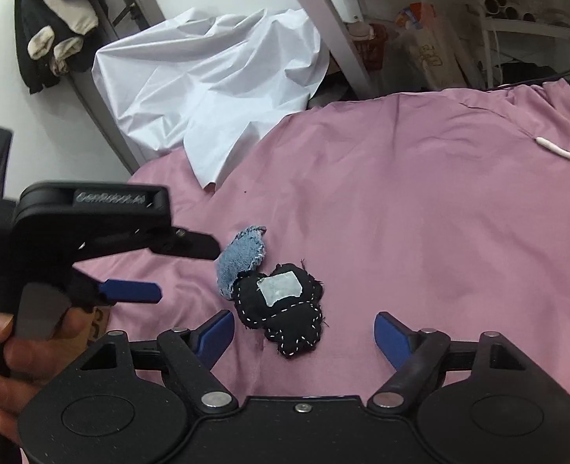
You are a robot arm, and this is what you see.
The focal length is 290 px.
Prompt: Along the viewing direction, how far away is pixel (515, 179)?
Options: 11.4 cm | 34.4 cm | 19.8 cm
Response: 19.8 cm

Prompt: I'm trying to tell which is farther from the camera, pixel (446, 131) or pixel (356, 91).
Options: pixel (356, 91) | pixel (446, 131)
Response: pixel (356, 91)

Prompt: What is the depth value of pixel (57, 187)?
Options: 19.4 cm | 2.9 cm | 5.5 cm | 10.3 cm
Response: 10.3 cm

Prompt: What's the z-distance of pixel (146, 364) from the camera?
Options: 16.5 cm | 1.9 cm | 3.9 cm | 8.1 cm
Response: 8.1 cm

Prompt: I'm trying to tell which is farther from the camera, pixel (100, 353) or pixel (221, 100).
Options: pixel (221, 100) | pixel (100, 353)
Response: pixel (221, 100)

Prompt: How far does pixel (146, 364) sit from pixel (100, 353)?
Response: 1.6 cm

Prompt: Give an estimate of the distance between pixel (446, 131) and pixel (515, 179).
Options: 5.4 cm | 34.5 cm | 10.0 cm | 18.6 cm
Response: 10.0 cm

